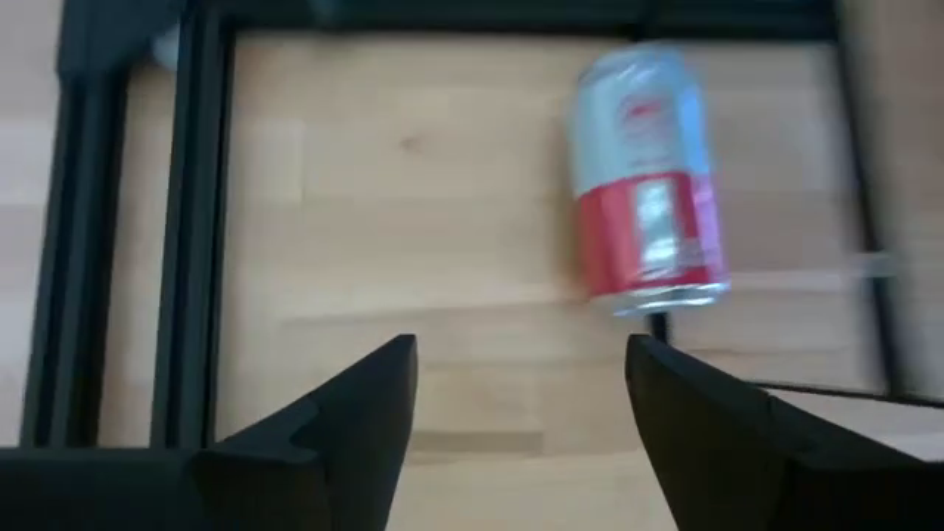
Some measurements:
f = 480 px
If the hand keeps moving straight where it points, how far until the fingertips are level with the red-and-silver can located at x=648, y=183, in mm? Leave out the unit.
130
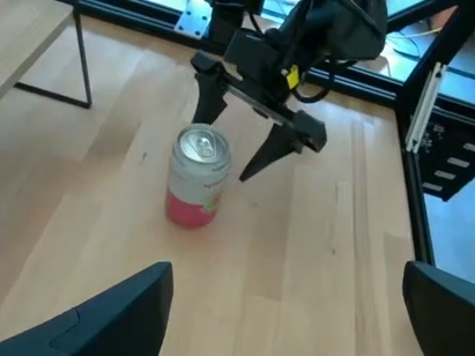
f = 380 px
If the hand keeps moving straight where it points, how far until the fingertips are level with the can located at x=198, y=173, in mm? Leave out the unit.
279
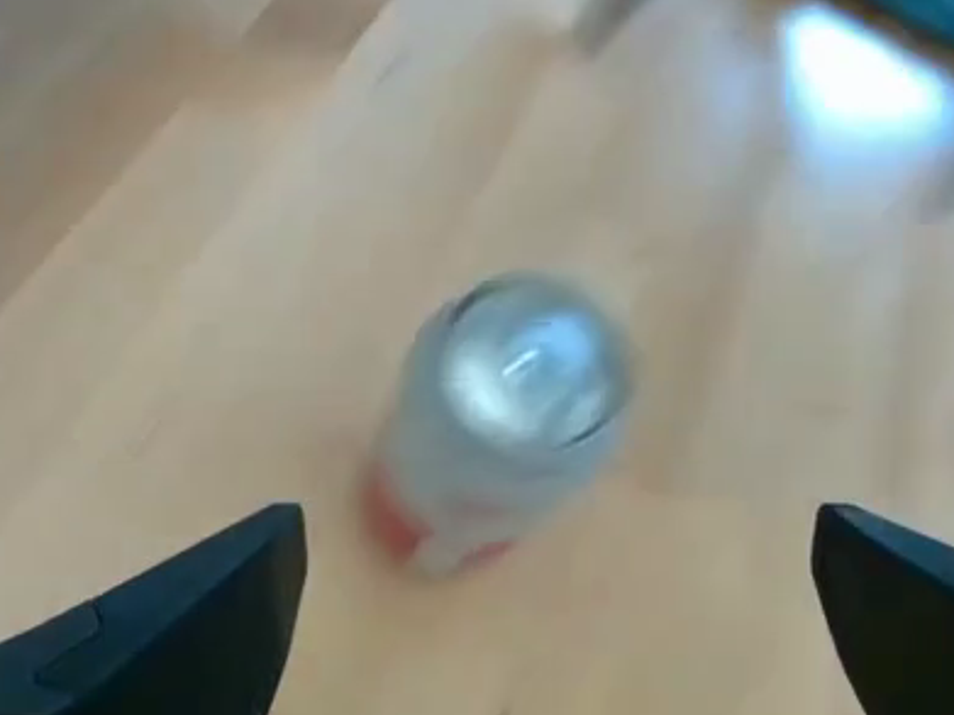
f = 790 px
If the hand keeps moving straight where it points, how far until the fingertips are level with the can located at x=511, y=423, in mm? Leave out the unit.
106
